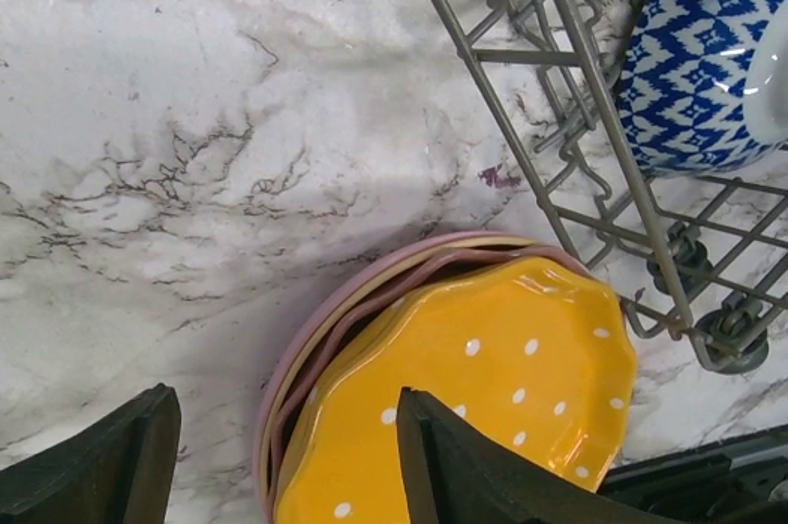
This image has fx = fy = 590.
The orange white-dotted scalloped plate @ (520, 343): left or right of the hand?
Right
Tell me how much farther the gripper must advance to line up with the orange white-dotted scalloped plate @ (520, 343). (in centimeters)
8.4 cm
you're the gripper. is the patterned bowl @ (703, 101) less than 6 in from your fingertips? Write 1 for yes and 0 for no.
0
